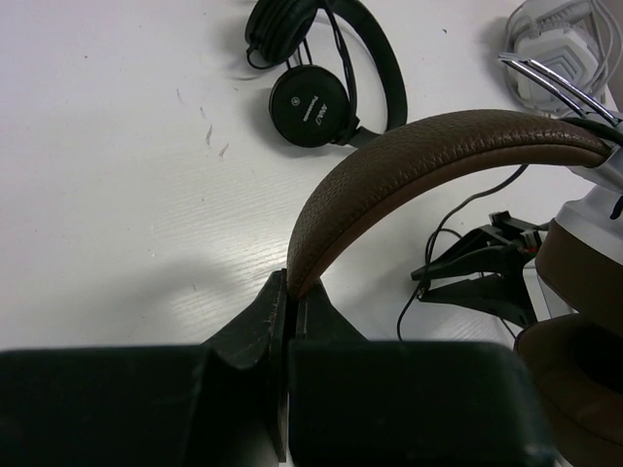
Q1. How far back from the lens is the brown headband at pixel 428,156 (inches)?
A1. 3.9 in.

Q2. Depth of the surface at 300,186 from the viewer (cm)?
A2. 34.7 cm.

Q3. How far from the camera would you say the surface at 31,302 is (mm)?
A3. 240 mm.

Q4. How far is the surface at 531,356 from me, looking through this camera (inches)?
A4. 6.3 in.

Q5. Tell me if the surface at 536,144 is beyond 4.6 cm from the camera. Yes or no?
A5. Yes.

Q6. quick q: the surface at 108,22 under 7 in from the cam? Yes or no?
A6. No.

